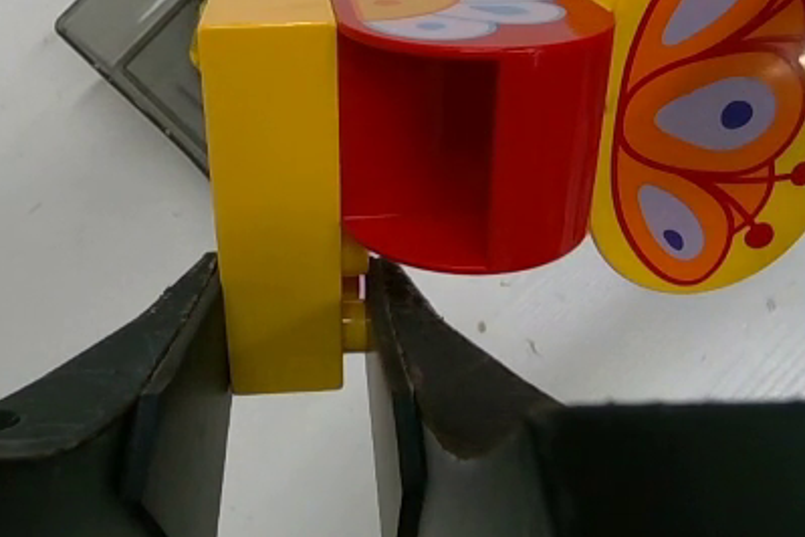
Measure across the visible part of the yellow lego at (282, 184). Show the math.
True span: about 1.8 cm
Edges: (213, 189), (338, 181)
Span in the image = sqrt((338 - 213)^2 + (189 - 181)^2) = 125 px
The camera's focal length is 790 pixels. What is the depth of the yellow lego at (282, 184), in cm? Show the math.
Distance = focal length * true span / span in the image = 790 * 1.8 / 125 = 11.4 cm
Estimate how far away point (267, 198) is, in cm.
11.6
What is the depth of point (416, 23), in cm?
10.5
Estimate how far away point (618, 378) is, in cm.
39.1
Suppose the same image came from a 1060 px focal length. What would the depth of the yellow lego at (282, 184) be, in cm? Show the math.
Distance = focal length * true span / span in the image = 1060 * 1.8 / 125 = 15.3 cm
